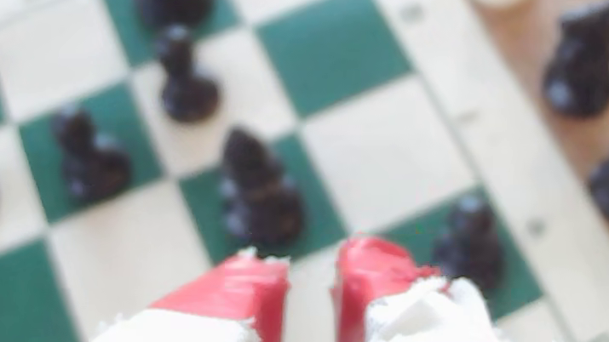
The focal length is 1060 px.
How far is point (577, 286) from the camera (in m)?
0.237
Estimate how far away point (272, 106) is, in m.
0.273
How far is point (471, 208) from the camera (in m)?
0.235
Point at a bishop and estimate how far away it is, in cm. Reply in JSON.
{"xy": [256, 190], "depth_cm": 24.0}
